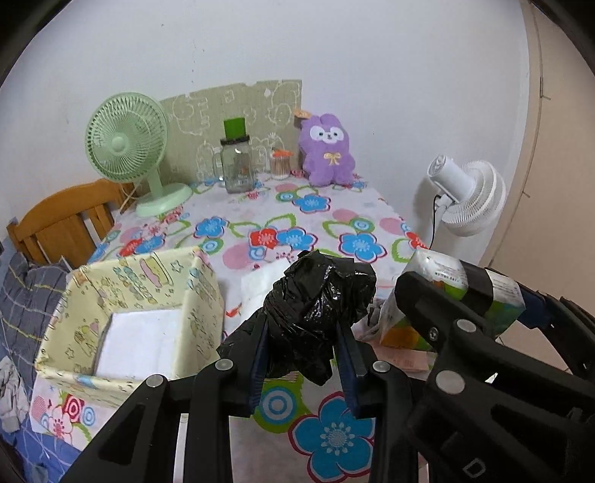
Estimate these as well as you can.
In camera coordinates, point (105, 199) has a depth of 58.6cm.
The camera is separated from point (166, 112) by 52.5cm.
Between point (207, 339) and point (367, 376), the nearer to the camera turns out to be point (367, 376).
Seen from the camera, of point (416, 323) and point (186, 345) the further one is point (186, 345).
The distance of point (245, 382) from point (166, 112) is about 72.5cm.
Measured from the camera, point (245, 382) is 6.4cm away.
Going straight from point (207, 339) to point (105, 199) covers 73.3cm.
